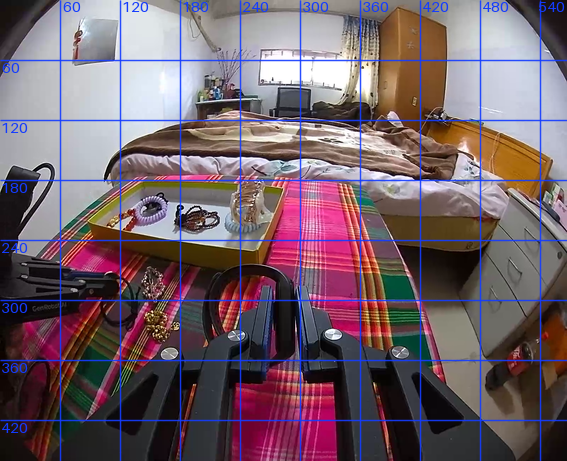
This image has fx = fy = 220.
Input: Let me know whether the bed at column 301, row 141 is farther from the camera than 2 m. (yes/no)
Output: No.
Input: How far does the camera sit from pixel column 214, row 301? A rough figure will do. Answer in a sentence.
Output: It's roughly 0.12 m from the lens.
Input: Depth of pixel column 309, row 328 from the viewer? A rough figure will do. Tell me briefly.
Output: About 0.08 m.
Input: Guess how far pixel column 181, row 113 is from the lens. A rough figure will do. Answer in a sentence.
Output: I'd estimate 1.97 m.
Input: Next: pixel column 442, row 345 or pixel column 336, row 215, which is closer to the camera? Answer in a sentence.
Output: I'd say pixel column 336, row 215.
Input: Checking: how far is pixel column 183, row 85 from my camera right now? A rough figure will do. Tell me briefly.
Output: 1.83 m or so.
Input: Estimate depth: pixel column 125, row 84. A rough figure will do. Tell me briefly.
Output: Close to 1.07 m.
